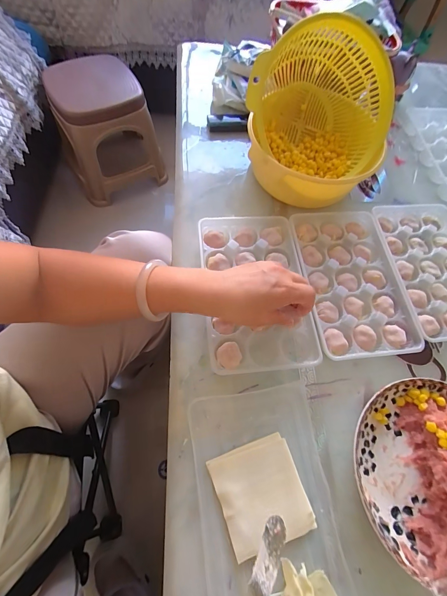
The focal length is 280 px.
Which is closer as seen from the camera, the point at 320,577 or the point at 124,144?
the point at 320,577

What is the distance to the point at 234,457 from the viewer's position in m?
0.308

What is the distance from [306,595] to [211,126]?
678mm

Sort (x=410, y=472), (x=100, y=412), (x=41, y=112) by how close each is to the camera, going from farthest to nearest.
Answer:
(x=41, y=112) > (x=100, y=412) > (x=410, y=472)

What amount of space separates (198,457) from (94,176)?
0.901 meters

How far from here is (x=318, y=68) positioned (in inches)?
17.69

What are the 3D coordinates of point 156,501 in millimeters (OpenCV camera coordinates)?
(-157, 475, 648)

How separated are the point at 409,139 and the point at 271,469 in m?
0.675

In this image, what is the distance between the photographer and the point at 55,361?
1.351 ft

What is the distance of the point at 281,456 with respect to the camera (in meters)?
0.312

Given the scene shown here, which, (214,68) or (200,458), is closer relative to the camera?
(200,458)

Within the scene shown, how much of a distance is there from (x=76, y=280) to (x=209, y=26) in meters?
1.022

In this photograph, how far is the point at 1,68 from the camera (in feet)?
2.221

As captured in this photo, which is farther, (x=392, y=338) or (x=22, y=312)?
(x=392, y=338)

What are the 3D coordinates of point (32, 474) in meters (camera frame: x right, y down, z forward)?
(-0.222, 0.205, 0.320)

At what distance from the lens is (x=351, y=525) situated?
301mm

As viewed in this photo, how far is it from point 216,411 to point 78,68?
102.9 cm

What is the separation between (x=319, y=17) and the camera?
0.365m

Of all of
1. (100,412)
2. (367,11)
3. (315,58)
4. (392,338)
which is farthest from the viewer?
(100,412)

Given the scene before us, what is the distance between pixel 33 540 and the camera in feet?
1.013

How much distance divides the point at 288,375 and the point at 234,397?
0.249 ft

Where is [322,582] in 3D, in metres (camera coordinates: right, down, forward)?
(0.098, 0.282, 0.277)

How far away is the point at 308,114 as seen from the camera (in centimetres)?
47.5
